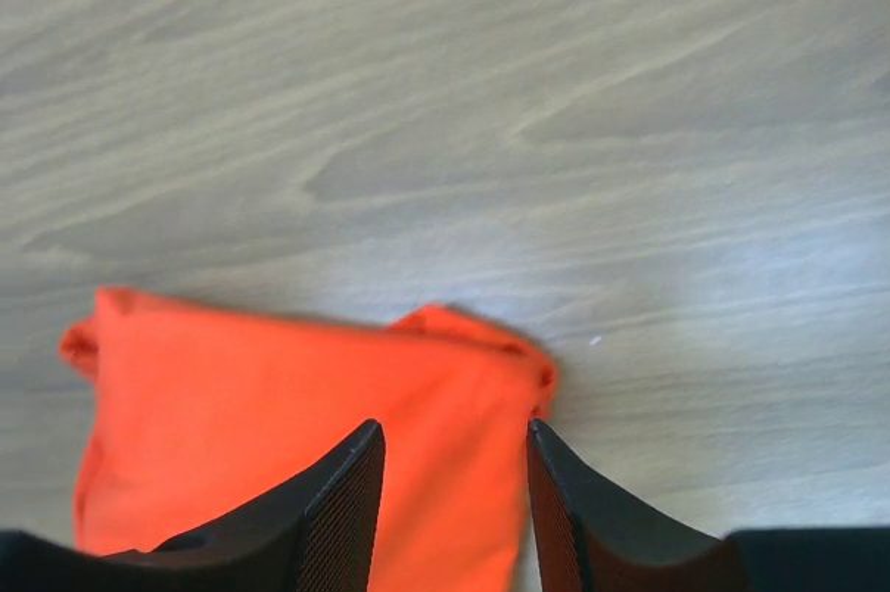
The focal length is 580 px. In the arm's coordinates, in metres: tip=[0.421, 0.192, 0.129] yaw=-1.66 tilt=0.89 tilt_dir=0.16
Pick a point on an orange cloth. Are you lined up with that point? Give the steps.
Orange cloth: pixel (221, 404)
Where the gripper would land if lowered vertically: (519, 403)
Error right in the image: about -0.133 m
Error up in the image: about -0.002 m
Image right, in the arm's axes = (cos(yaw), sin(yaw)) = (cos(-1.66), sin(-1.66)) = (-0.089, -0.996)
Image up, in the arm's axes = (-sin(yaw), cos(yaw)) = (0.996, -0.089)
Move = error right * image right + error up * image up = -0.133 * (-0.089, -0.996) + (-0.002) * (0.996, -0.089) = (0.010, 0.133) m
Goal = tip + move = (0.421, 0.192) + (0.010, 0.133) = (0.431, 0.325) m
Length of the move = sqrt(0.010^2 + 0.133^2) = 0.133 m
Lined up (within 0.02 m)? 0.133 >= 0.02, so no
